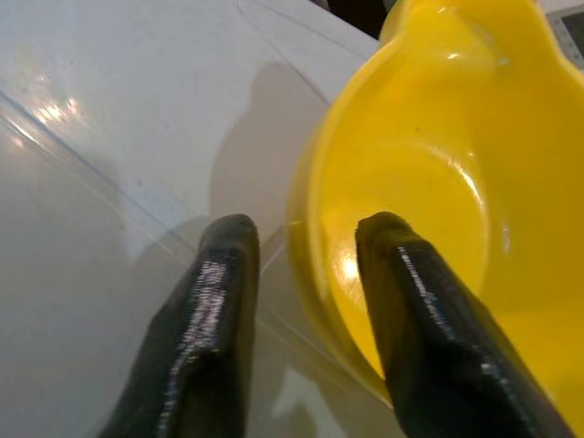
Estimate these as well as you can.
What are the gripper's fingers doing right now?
The two fingers are on either side of the rim of a yellow bowl.
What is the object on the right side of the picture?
It is a yellow bowl.
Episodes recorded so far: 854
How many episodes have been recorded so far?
So far, 854 episodes have been recorded.
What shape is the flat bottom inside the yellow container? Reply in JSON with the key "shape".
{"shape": "round"}
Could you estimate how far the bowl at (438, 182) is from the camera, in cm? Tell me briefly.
I'd say 15.8 centimetres.
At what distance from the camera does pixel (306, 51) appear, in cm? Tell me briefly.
The camera is 17.6 centimetres from pixel (306, 51).
